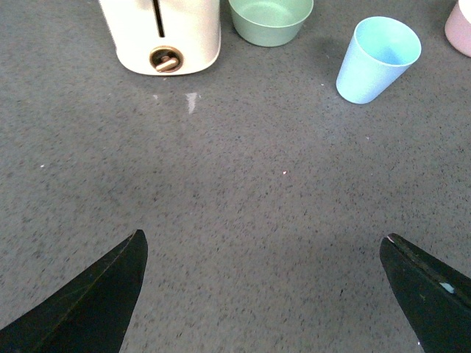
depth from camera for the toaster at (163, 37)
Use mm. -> 317
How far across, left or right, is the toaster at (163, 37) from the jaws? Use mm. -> 87 left
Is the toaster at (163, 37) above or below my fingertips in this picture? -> above
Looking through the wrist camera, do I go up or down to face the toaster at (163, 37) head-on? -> up
